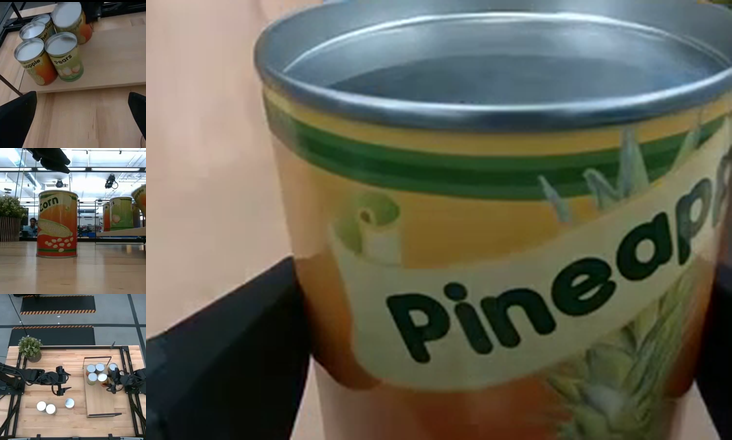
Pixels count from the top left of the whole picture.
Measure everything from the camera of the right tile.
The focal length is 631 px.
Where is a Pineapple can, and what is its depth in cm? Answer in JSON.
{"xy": [504, 246], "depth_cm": 6.7}
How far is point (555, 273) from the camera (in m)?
0.069
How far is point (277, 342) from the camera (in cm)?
8.4
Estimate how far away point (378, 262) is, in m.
0.073
